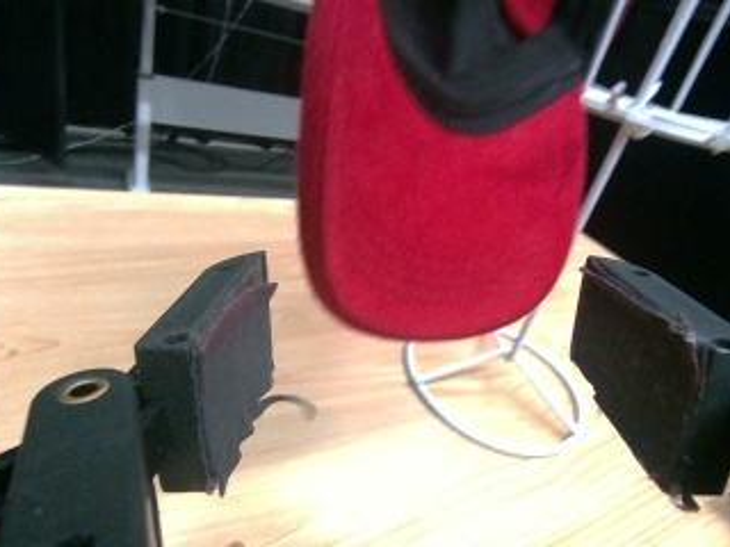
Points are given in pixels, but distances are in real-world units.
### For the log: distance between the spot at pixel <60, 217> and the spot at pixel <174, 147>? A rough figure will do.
Straight line: 171 cm.

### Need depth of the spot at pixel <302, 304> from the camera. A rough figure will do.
I'd say 38 cm.

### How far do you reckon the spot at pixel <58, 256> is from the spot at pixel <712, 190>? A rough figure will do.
Close to 130 cm.

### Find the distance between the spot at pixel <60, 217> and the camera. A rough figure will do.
The depth is 38 cm.

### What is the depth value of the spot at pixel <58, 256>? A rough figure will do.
Close to 34 cm.

